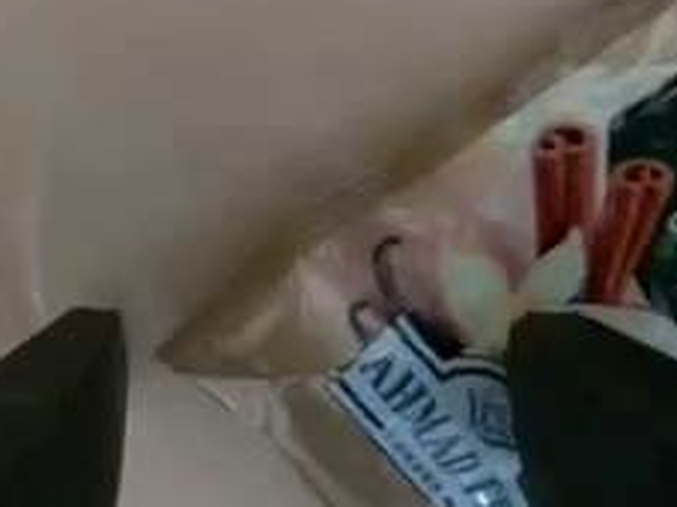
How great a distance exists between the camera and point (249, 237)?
0.298ft

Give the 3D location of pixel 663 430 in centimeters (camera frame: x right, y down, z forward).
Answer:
(2.5, 1.4, 8.0)

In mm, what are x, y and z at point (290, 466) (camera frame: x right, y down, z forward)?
(-5, 21, 100)

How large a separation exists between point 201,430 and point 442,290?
0.028 m

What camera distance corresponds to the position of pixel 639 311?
0.098m

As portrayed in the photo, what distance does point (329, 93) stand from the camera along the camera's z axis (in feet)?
0.281

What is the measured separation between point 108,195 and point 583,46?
45 mm

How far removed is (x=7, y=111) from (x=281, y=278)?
29mm

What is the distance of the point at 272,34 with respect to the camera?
0.082 metres

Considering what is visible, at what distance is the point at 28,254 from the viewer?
87 mm

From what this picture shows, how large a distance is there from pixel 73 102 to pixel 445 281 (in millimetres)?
38

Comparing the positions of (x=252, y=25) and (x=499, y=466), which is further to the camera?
(x=499, y=466)

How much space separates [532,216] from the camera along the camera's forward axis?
0.303 ft

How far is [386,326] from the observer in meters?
0.094

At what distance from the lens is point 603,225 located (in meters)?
0.094

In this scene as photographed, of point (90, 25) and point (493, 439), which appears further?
point (493, 439)

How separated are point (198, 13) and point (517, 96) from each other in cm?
3.0

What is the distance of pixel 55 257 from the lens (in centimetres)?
8.8

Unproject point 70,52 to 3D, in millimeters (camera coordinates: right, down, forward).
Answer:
(-23, -17, 80)
